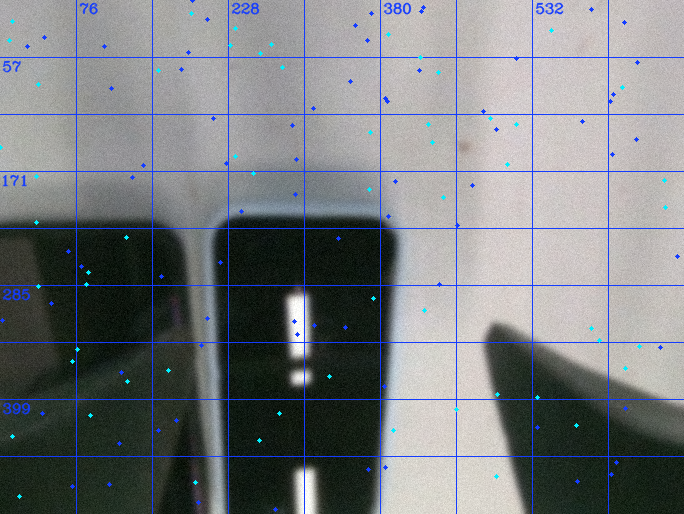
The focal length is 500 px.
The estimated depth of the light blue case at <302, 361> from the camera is 8in.
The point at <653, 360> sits 10in from the camera.
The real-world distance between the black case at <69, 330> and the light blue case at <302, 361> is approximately 3in.
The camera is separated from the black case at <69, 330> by 7in.
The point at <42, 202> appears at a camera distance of 7in.
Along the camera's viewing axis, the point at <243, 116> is 7in out.
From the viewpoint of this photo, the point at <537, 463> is 4in away.
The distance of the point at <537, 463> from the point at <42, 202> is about 7in.
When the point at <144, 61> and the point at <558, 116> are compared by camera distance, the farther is the point at <558, 116>.
